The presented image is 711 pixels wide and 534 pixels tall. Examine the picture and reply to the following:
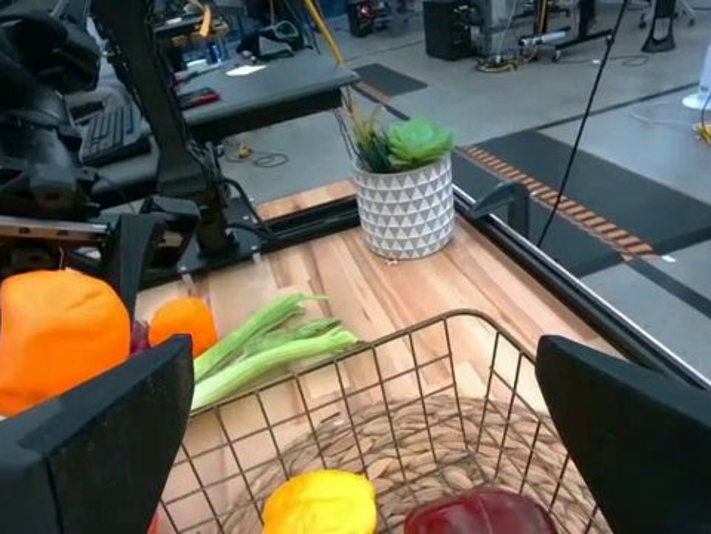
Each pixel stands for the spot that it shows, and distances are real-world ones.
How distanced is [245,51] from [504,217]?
1.005 metres

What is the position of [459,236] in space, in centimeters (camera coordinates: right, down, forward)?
(14.5, -4.2, 67.9)

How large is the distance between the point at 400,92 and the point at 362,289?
12.666 feet

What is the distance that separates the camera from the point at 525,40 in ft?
13.879

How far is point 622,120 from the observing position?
2.944 meters

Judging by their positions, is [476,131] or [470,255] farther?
[476,131]

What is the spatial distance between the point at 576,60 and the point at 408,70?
4.895 feet

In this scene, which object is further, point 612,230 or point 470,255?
point 612,230

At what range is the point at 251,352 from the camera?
501 millimetres

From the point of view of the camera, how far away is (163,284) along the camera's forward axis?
69.0cm

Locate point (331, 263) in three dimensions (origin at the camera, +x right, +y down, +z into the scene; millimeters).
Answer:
(-35, -5, 671)

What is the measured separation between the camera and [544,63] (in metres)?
4.184

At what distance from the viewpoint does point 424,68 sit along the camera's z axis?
15.367 ft

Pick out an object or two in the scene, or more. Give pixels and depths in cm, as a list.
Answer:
- leek (274, 344): 51.0 cm

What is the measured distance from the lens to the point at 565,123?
9.916ft

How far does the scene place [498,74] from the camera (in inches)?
161.10

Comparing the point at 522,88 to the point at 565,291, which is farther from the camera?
the point at 522,88

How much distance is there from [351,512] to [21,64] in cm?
34.1
